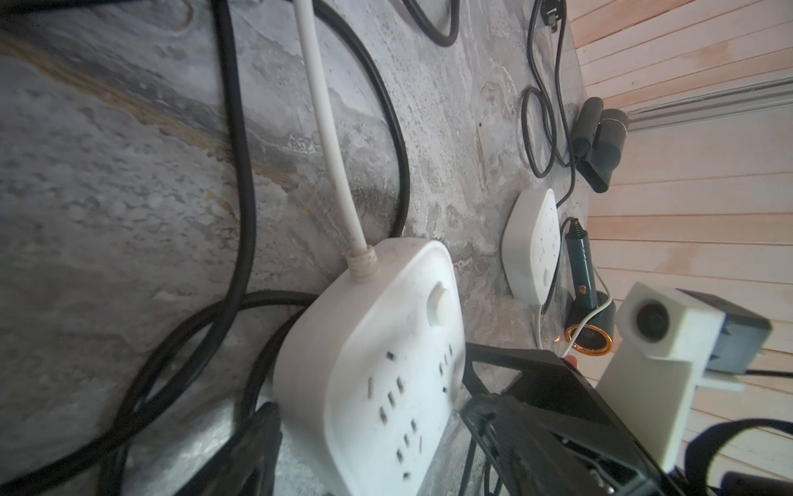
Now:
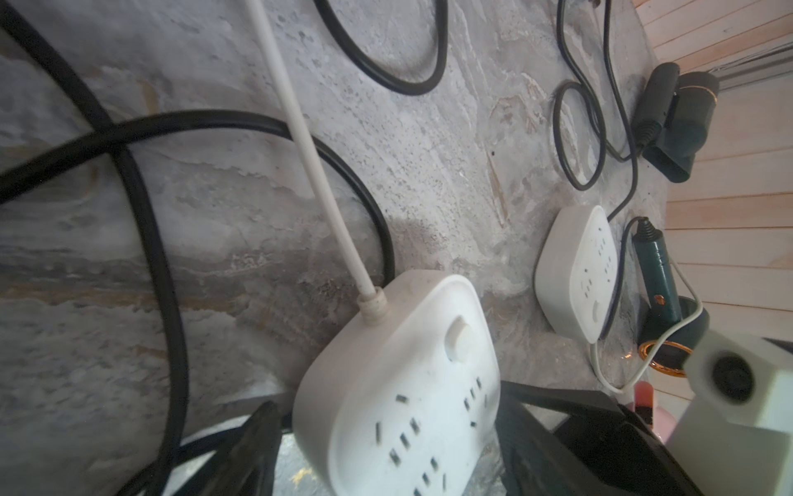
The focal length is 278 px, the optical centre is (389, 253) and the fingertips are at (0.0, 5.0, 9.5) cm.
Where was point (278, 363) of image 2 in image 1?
[315, 248]
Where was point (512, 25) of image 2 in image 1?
[499, 24]
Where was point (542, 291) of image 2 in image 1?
[507, 255]
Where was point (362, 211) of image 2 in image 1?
[387, 135]
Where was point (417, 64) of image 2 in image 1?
[435, 26]
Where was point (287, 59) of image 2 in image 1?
out of view
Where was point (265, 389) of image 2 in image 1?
[303, 269]
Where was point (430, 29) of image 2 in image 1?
[445, 2]
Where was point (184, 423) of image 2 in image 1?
[245, 288]
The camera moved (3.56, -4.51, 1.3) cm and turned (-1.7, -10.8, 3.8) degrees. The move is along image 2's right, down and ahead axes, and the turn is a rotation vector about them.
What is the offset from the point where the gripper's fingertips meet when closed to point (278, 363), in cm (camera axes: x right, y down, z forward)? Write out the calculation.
In image 1: (315, 248)
Lens distortion: small
With the camera's turn undone = (315, 248) rotated by (1.7, 10.8, -3.8) degrees = (369, 243)
Parallax in y = 243 − 363 = -120 px
Pixels from centre = 243 − 253 = -10 px
Depth = (focal length × move down − pixels from centre × move ahead) ÷ parallax = (278 × (-4.51) − (-10) × 1.3) ÷ (-120) = (-1253.78 − (-13)) ÷ (-120) = -1240.78 ÷ (-120) = 10.3 cm
Right of the camera ≈ -4.1 cm
Down from the camera ≈ 3.8 cm
From the fingertips = (right, down, depth) − fingertips = (-4.1, 3.8, 10.3) − (0.0, 5.0, 9.5) = (-4.1, -1.2, 0.8) cm
Between the fingers? maybe
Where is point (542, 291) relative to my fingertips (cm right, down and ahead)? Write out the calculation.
In image 1: (507, 255)
Lens distortion: small
With the camera's turn undone = (507, 255) rotated by (1.7, 10.8, -3.8) degrees = (575, 236)
Parallax in y = 236 − 291 = -55 px
Pixels from centre = 236 − 253 = -17 px
Depth = (focal length × move down − pixels from centre × move ahead) ÷ parallax = (278 × (-4.51) − (-17) × 1.3) ÷ (-55) = (-1253.78 − (-22.1)) ÷ (-55) = -1231.68 ÷ (-55) = 22.4 cm
Right of the camera ≈ 12.4 cm
Down from the camera ≈ 2.8 cm
From the fingertips = (right, down, depth) − fingertips = (12.4, 2.8, 22.4) − (0.0, 5.0, 9.5) = (12.4, -2.2, 12.9) cm
Between the fingers? no
